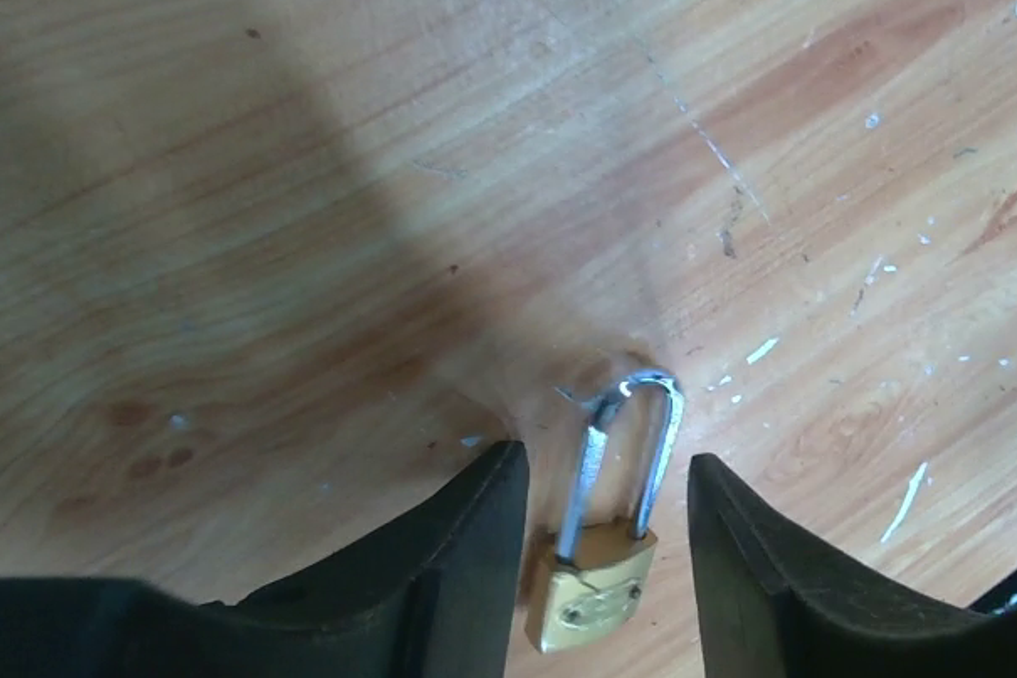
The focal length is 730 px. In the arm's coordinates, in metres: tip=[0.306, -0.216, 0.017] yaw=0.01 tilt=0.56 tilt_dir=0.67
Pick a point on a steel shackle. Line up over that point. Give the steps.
Steel shackle: at (649, 377)
Where the gripper would land: (580, 436)
Offset right in the picture ~ 0.015 m
Offset up in the picture ~ 0.012 m
Picture right, in the arm's axes = (cos(yaw), sin(yaw)) = (cos(0.01), sin(0.01)) = (1.000, 0.010)
Picture up, in the arm's axes = (-sin(yaw), cos(yaw)) = (-0.010, 1.000)
Move = offset right * picture right + offset up * picture up = 0.015 * (1.000, 0.010) + 0.012 * (-0.010, 1.000) = (0.015, 0.012) m
Goal = tip + move = (0.306, -0.216) + (0.015, 0.012) = (0.321, -0.204) m
Length of the move = sqrt(0.015**2 + 0.012**2) = 0.019 m
Lined up before the move (within 0.02 m)? 0.019 < 0.02, so yes
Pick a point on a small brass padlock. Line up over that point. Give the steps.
Small brass padlock: at (590, 571)
Where the gripper would land: (580, 436)
Offset right in the picture ~ -0.001 m
Offset up in the picture ~ -0.032 m
Picture right, in the arm's axes = (cos(yaw), sin(yaw)) = (cos(0.01), sin(0.01)) = (1.000, 0.010)
Picture up, in the arm's axes = (-sin(yaw), cos(yaw)) = (-0.010, 1.000)
Move = offset right * picture right + offset up * picture up = -0.001 * (1.000, 0.010) + (-0.032) * (-0.010, 1.000) = (-0.001, -0.032) m
Goal = tip + move = (0.306, -0.216) + (-0.001, -0.032) = (0.305, -0.248) m
Length of the move = sqrt((-0.001)**2 + (-0.032)**2) = 0.032 m
Lined up before the move (within 0.02 m)? 0.032 >= 0.02, so no
